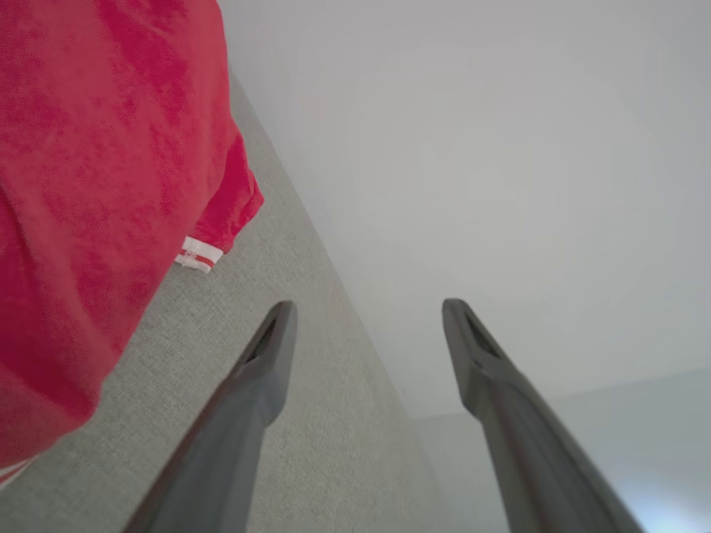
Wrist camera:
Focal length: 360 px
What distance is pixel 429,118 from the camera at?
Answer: Roughly 498mm.
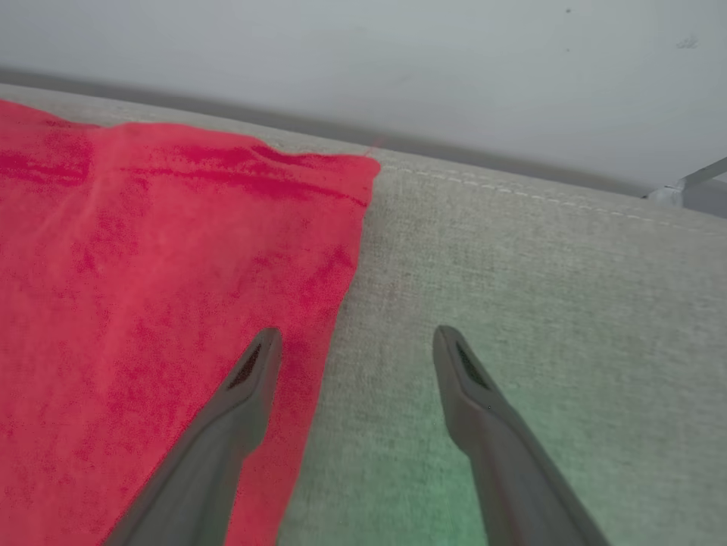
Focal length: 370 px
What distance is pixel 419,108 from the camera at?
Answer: Roughly 238mm.
